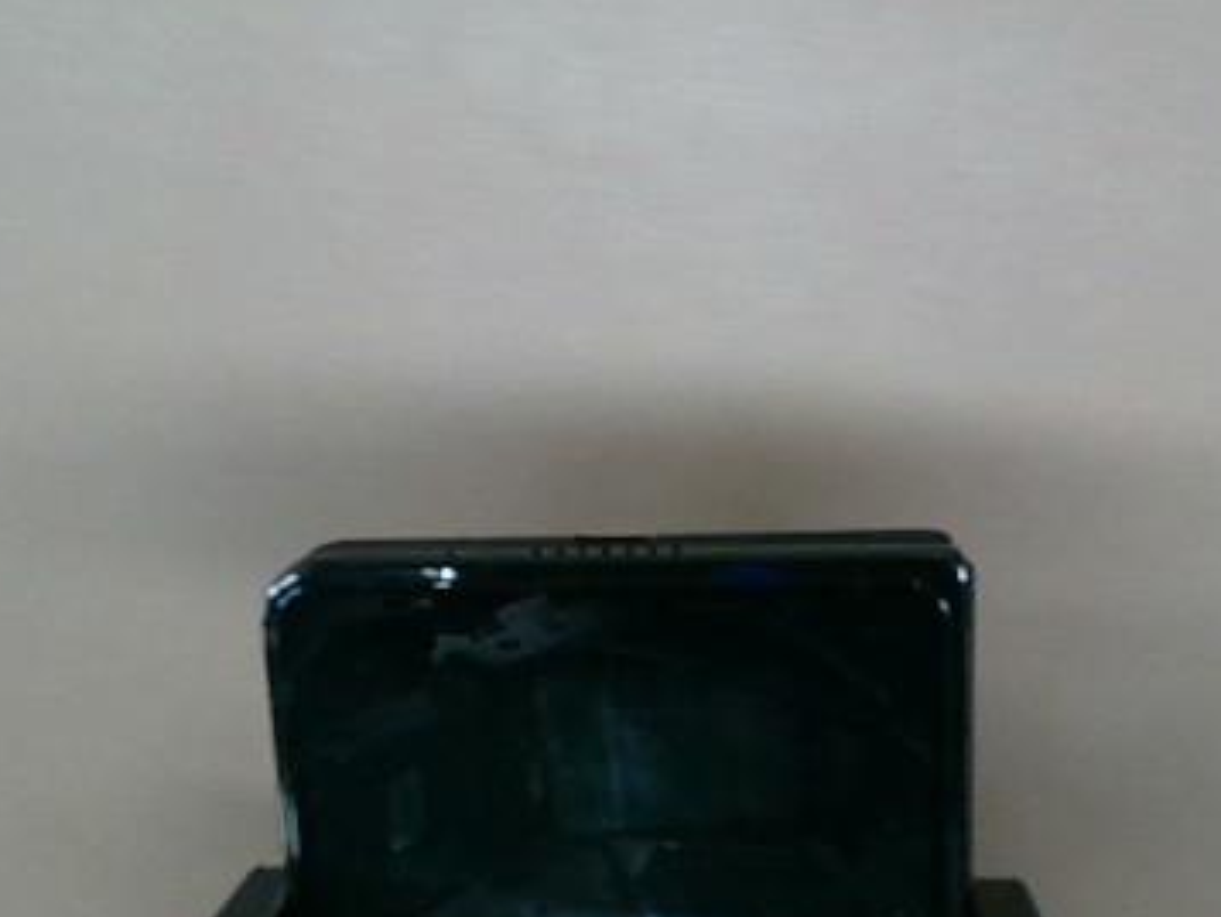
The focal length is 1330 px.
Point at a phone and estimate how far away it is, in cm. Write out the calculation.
Pixel: (624, 792)
Edges: (291, 885), (965, 876)
Apparent size = √((965 - 291)² + (885 - 876)²) = 674 px
Physical size ≈ 6.9 cm
Depth = focal length · physical size / apparent size = 1330 · 6.9 / 674 = 13.6 cm
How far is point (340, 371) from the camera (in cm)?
21.3
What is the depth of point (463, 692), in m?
0.13
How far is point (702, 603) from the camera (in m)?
0.13
